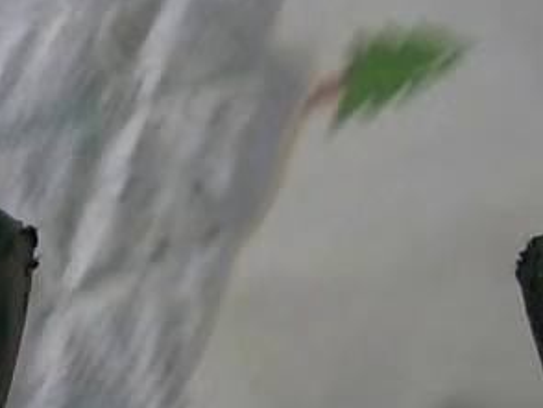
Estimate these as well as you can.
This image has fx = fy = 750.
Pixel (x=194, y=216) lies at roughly 381 mm from the camera.
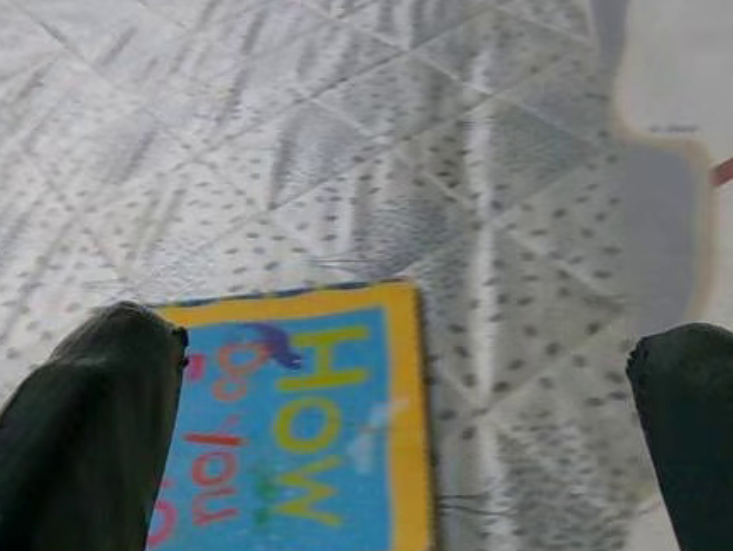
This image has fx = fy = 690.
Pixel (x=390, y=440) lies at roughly 314 mm from the camera.
